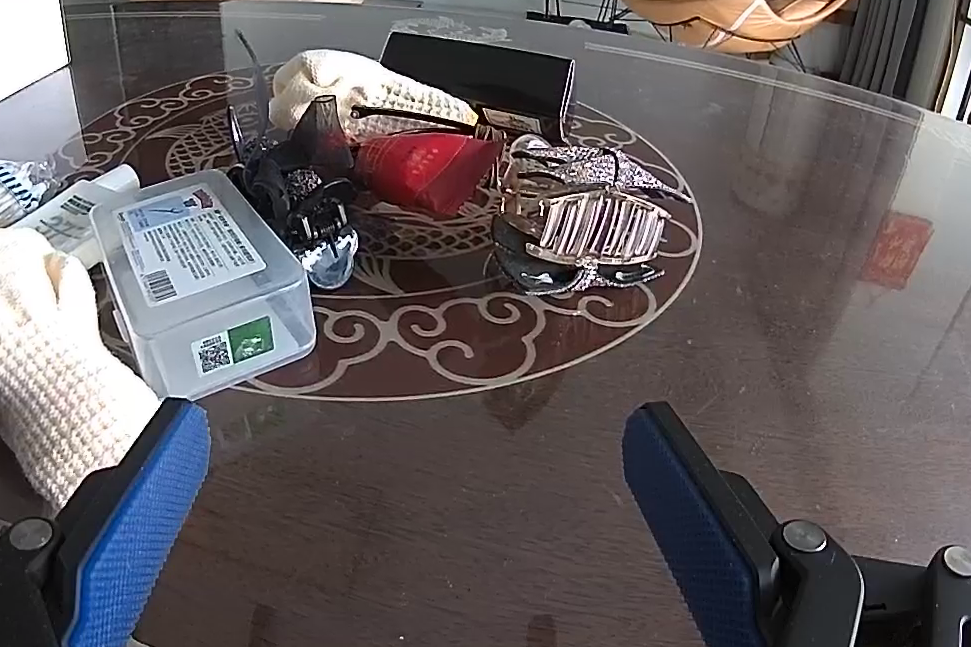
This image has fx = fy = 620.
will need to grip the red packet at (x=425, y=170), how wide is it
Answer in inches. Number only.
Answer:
2.0
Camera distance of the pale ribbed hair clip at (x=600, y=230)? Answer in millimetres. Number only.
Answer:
214
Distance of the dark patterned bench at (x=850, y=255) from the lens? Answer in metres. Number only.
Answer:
0.266
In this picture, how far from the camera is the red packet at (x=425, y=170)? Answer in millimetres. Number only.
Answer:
233
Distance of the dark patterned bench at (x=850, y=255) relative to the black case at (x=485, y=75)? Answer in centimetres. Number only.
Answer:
22.0
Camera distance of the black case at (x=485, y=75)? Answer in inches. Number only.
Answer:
12.2
